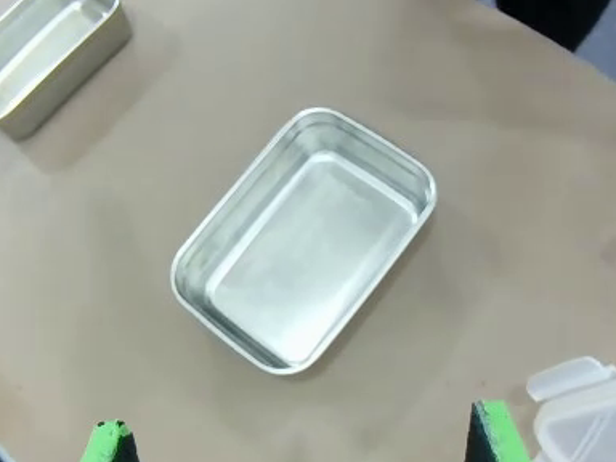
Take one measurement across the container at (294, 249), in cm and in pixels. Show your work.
Real size ≈ 13.2 cm
Edges: (237, 182), (370, 293)
Apparent size = sqrt((370 - 237)^2 + (293 - 182)^2) = 173 px
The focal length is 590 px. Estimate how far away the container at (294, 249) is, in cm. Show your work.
Distance from the camera = focal length * real size / apparent size = 590 * 13.2 / 173 = 45.0 cm
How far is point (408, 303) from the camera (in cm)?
43.8
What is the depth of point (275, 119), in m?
0.495
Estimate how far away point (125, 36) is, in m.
0.534
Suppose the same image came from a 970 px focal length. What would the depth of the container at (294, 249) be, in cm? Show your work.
Distance from the camera = focal length * real size / apparent size = 970 * 13.2 / 173 = 74.0 cm
